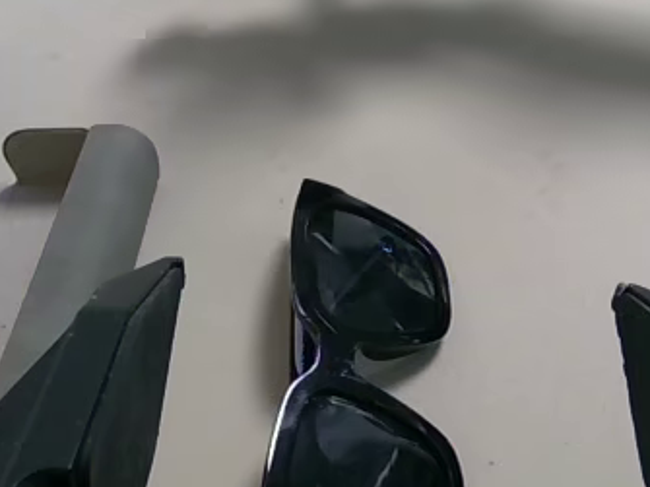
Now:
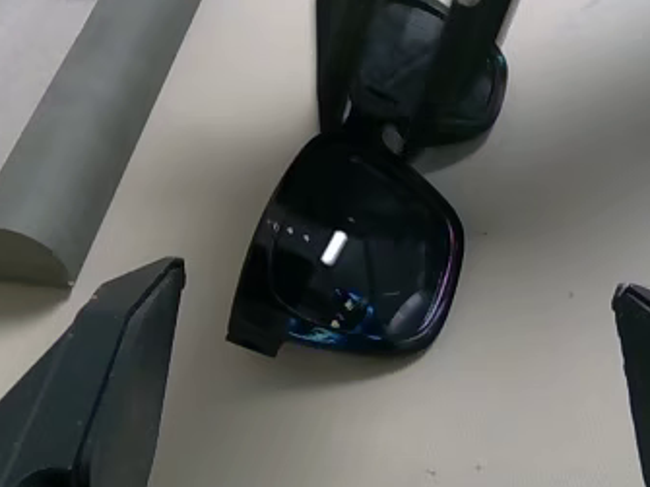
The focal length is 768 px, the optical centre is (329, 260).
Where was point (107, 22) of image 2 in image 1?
[65, 260]
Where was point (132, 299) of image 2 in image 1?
on the gripper
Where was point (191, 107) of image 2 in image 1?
hidden
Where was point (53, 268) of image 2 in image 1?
out of view
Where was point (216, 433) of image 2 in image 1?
out of view
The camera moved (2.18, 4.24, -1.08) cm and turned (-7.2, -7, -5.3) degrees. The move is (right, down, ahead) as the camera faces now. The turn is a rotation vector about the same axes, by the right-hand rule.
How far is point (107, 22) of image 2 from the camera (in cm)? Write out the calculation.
In image 1: (65, 260)
Lens distortion: small
With the camera's turn undone = (65, 260) rotated by (7.2, 7, 5.3) degrees = (170, 145)
Parallax in y = 145 − 22 = 123 px
Pixels from centre = 145 − 260 = -115 px
Depth = (focal length × move down − pixels from centre × move ahead) ÷ parallax = (768 × 4.24 − (-115) × (-1.08)) ÷ 123 = (3256.32 − 124.2) ÷ 123 = 3132.12 ÷ 123 = 25.5 cm
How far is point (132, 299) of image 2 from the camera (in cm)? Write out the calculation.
In image 1: it moves with the camera, so can't triangulate
Estimated depth ≈ 10.7 cm
